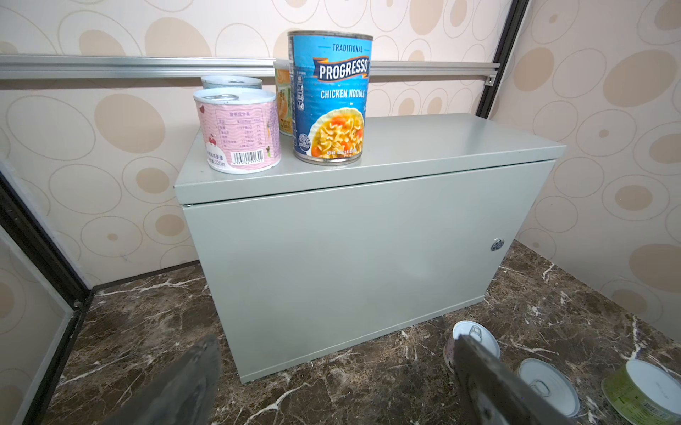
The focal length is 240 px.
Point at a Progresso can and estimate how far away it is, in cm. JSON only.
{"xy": [330, 56], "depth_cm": 20.7}
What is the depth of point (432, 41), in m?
0.642
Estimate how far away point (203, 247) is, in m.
0.250
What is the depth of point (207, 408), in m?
0.084
